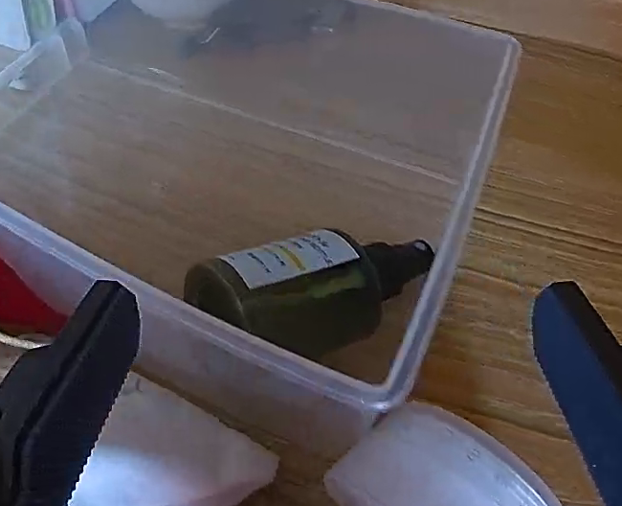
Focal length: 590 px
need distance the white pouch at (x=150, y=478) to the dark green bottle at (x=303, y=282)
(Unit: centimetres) Approx. 7.3 cm.
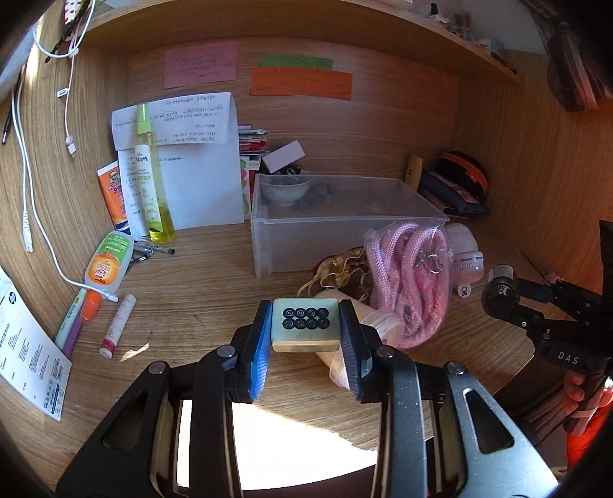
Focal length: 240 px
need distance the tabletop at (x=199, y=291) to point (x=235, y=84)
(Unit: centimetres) Approx. 37.7 cm.
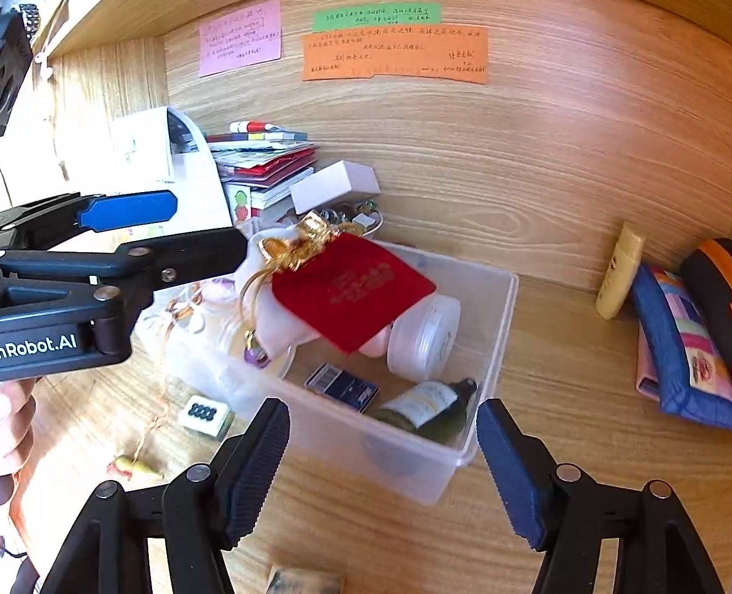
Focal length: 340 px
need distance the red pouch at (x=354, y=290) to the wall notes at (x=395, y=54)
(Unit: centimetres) Approx. 27.6 cm.
